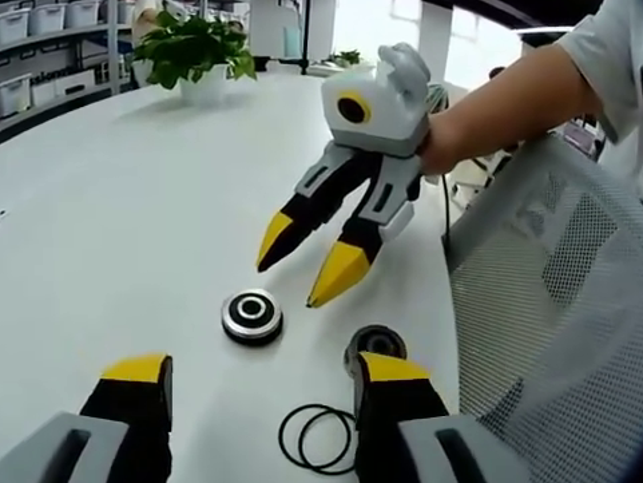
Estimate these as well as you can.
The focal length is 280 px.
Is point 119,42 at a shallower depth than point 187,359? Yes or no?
no
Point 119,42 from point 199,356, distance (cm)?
321.1 centimetres
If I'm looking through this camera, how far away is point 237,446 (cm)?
13.1 centimetres
